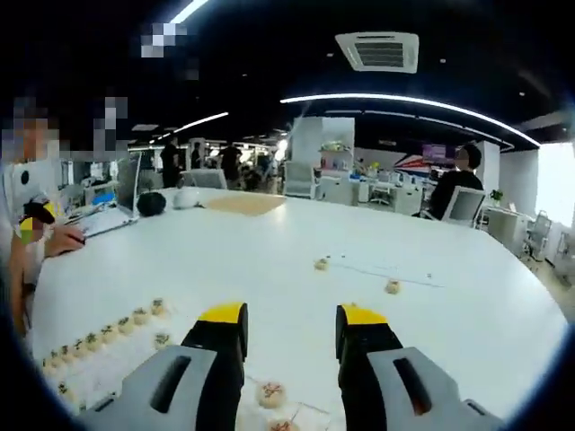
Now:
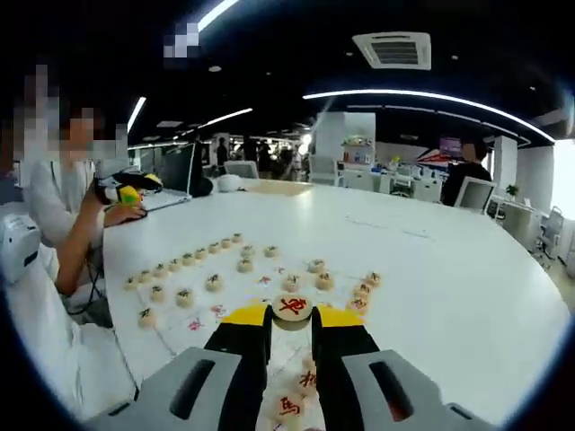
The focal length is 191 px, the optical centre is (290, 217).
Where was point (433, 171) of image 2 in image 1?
[413, 177]
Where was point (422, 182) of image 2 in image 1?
[404, 189]
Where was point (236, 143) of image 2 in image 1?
[213, 148]
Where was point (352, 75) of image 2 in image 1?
[333, 78]
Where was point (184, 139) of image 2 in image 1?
[160, 143]
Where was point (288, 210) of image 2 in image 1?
[247, 242]
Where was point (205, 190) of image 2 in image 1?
[156, 208]
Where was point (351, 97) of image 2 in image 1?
[331, 101]
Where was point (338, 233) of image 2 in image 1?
[315, 292]
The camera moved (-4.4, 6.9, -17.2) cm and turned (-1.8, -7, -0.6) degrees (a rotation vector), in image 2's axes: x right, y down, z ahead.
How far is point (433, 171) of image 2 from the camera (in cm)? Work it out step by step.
In image 1: (413, 177)
Lens distortion: too large to triangulate
Depth by eye ≈ 398.8 cm
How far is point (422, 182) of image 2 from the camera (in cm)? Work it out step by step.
In image 1: (404, 189)
Lens distortion: too large to triangulate
Depth by eye ≈ 242.8 cm
